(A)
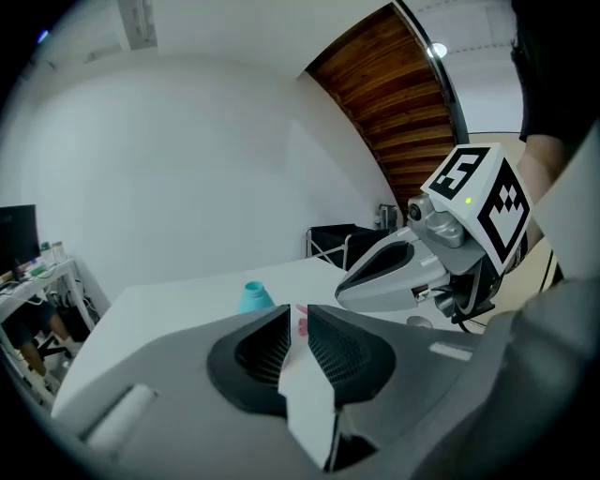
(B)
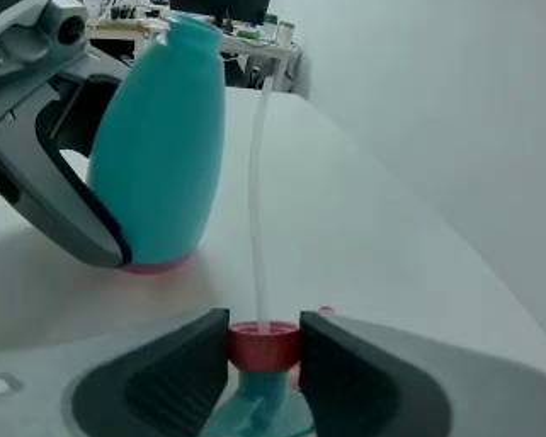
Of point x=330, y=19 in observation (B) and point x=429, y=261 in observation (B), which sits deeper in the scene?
Point x=330, y=19 in observation (B) sits farther back.
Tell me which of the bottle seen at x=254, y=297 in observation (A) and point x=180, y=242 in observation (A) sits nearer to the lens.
The bottle seen at x=254, y=297 in observation (A), I think.
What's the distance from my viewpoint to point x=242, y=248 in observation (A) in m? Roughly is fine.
I'd say 1.10 metres.
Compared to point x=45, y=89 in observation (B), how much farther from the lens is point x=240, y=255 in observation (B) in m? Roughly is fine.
Around 0.13 metres deeper.
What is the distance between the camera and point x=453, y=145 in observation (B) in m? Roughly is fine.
Looks like 0.83 metres.
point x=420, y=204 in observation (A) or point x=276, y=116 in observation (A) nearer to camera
Point x=420, y=204 in observation (A) is closer.
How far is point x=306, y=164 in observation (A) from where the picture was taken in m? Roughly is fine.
1.26 metres from the camera.
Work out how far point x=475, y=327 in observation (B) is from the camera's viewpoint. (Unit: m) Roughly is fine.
Estimated at 0.22 metres.
